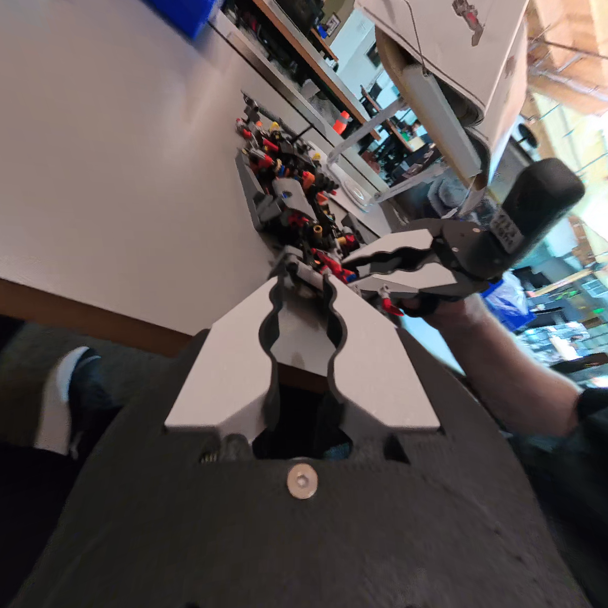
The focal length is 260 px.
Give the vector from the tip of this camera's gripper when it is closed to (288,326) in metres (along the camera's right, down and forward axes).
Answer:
(-0.012, 0.033, 0.040)

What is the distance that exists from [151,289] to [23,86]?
142mm

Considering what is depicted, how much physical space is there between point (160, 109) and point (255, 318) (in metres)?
0.24

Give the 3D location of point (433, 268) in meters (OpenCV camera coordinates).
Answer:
(0.124, -0.034, 0.244)

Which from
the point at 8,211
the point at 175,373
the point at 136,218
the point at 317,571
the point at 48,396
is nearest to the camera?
the point at 317,571

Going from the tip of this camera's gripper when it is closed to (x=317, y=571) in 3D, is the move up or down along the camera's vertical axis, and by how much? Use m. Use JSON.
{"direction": "down", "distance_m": 0.056}

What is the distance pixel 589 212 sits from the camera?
16.111 ft

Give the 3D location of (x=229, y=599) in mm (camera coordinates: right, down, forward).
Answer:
(-11, 43, 37)

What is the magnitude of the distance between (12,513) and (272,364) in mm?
212

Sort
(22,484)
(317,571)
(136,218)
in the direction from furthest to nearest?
(22,484), (136,218), (317,571)

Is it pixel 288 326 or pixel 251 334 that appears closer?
pixel 251 334

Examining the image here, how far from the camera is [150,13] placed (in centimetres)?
30.7

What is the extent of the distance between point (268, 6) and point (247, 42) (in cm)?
111.6

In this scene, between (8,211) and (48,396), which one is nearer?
(8,211)

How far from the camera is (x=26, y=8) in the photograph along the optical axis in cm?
17.9

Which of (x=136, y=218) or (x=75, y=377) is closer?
(x=136, y=218)

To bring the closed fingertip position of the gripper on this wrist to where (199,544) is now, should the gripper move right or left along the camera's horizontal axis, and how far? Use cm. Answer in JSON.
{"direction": "left", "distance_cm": 1.7}

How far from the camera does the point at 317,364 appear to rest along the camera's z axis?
0.19 meters

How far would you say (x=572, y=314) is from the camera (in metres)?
4.93

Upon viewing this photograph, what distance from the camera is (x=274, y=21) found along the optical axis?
49.89 inches

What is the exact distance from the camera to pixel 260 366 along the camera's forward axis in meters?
0.08

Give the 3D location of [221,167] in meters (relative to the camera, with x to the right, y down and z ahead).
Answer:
(-0.078, -0.130, 0.242)

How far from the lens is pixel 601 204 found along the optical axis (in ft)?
15.77

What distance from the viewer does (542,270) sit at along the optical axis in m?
4.71

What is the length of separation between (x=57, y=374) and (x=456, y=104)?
901 mm

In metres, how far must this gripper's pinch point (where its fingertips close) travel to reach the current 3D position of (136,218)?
0.11

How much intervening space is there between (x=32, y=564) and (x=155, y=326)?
14.5cm
